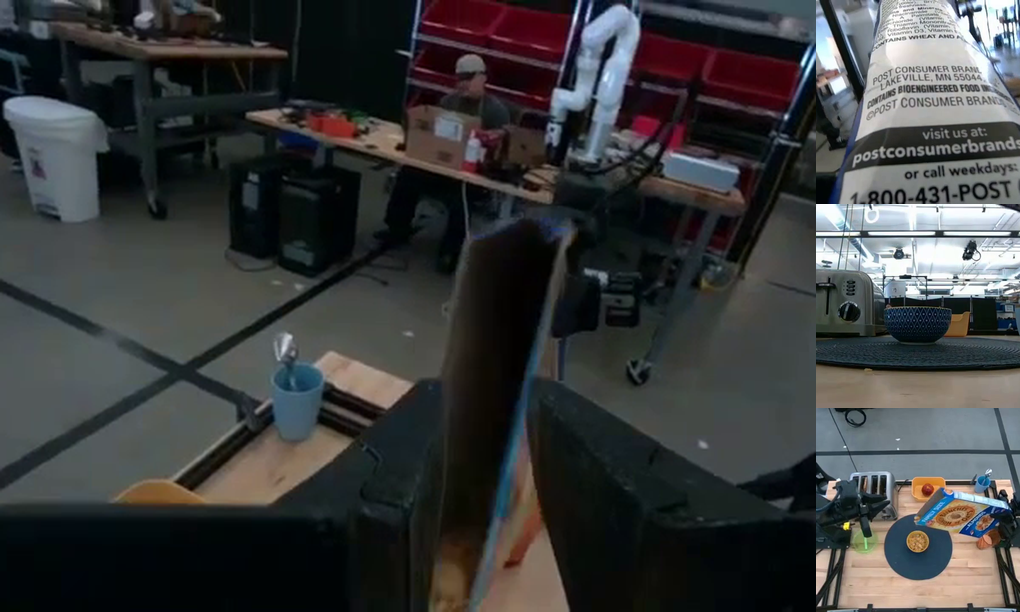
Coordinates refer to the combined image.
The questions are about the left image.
**How far away does point (400, 133) sit from the point where this was shot? Tell me briefly.**
The camera is 11.0 ft from point (400, 133).

**Could you check if point (665, 192) is closer to the camera than 20 ft?**
yes

**point (223, 281) further from lens than point (238, 356)**
yes

**How far from the camera would you say point (160, 153) is? Tell me briefly.**
The camera is 12.8 ft from point (160, 153).

**So which is further, point (65, 303) or point (720, 138)? Tell me briefly.**
My answer is point (720, 138).

**Please determine how far apart point (665, 192) and point (720, 138) are. Tell me briefly.**
Around 6.6 ft, point to point.

**How far is point (65, 303) away from point (223, 281)? Tell me briefly.**
Just about 2.4 ft.

